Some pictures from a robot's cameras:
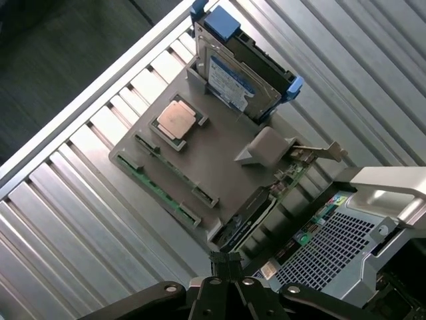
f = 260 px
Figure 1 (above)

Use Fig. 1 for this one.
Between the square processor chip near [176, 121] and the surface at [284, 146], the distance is 17.2 cm.
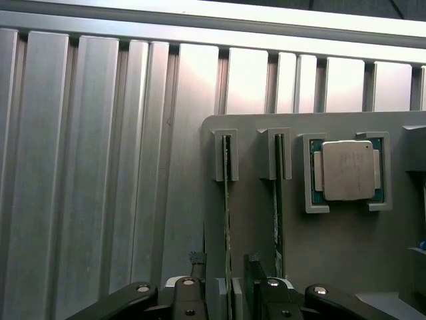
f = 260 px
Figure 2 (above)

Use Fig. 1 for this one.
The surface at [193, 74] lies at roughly 33.7 cm from the camera.
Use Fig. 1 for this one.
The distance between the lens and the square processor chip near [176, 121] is 35.9 cm.
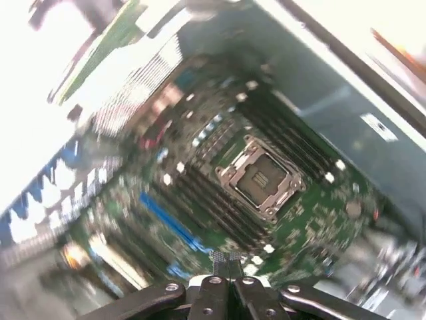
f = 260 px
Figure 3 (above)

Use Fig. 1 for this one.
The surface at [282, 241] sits 36.7 cm from the camera.
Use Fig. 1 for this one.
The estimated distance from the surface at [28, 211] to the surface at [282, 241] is 36.5 cm.
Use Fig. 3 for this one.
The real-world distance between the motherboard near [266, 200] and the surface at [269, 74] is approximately 15.2 cm.
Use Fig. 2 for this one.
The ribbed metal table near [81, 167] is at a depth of 20.6 cm.
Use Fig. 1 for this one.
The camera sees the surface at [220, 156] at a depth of 37.4 cm.
